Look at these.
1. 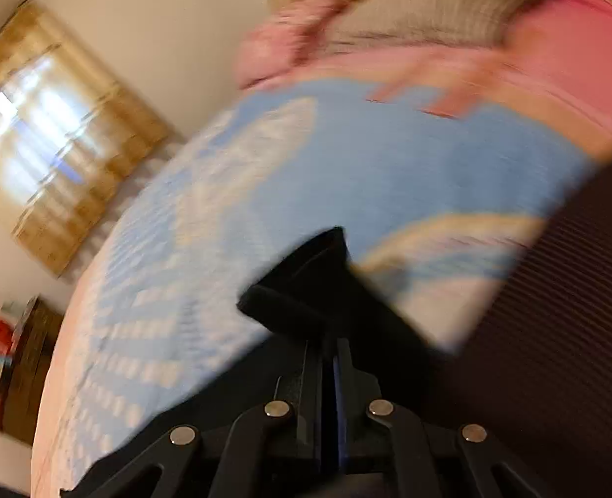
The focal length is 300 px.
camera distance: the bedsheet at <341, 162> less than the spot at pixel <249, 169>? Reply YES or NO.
YES

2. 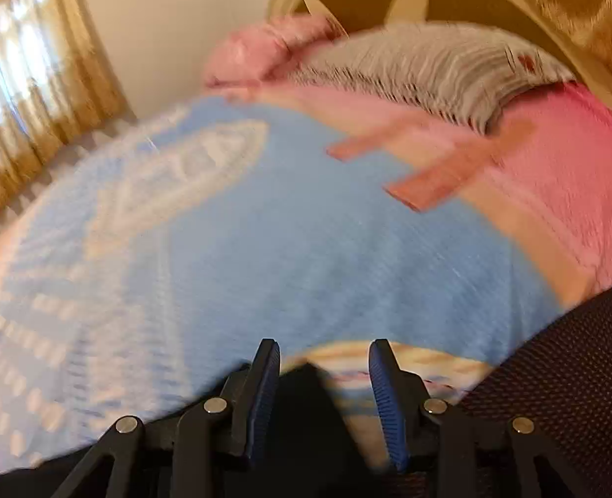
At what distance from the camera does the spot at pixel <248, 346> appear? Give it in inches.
about 7.7 inches

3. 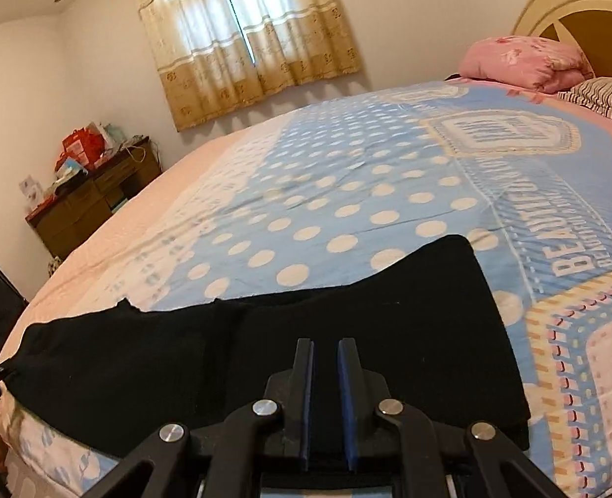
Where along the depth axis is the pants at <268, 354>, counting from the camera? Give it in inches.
about 8.1 inches

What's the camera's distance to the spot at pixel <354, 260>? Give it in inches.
about 10.9 inches

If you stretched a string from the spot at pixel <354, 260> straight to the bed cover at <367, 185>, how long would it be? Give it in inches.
about 6.4 inches

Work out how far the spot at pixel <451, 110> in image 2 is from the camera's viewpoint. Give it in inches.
about 14.3 inches

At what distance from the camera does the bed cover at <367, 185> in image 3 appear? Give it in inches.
about 15.9 inches

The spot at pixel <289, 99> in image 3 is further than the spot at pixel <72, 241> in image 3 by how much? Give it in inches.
about 20.7 inches

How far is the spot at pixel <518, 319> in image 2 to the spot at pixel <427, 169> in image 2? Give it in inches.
about 7.4 inches

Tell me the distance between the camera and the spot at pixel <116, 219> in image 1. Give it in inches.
about 83.3 inches

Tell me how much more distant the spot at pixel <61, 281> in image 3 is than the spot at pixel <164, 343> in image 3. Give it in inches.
about 10.7 inches

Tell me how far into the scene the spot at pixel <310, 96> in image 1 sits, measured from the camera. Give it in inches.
about 23.9 inches

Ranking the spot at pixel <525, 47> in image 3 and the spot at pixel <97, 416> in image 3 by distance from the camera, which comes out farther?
the spot at pixel <525, 47> in image 3

